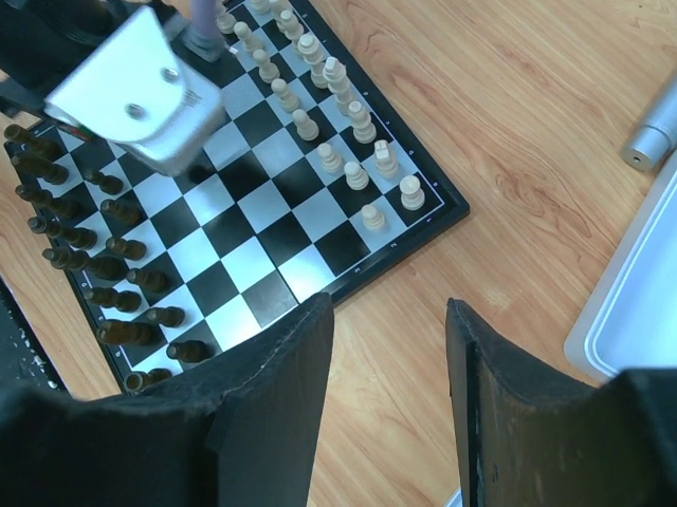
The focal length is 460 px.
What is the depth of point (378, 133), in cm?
35.0
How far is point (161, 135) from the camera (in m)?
0.177
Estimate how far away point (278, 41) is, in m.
0.379
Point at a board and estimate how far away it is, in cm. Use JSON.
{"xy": [256, 237], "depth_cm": 34.1}
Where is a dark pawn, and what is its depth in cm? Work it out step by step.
Pixel: (78, 237)
Edges: (28, 224), (95, 241)
Span in the image = √((95 - 28)² + (241 - 224)²) = 69 px
True span ≈ 4.7 cm
Depth = focal length · true span / span in the image = 460 · 4.7 / 69 = 31.3 cm
